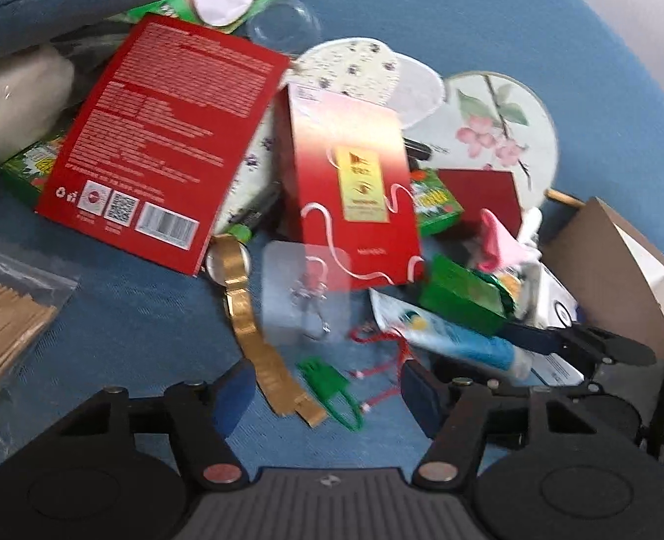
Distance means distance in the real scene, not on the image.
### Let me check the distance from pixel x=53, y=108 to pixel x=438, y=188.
29.9cm

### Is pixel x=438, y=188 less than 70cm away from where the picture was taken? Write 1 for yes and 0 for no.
1

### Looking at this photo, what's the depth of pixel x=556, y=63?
29.3cm

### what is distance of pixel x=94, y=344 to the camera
13.9cm

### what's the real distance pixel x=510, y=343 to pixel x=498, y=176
16.7cm

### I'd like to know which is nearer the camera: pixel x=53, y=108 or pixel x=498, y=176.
pixel x=53, y=108

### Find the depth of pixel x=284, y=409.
16.0cm

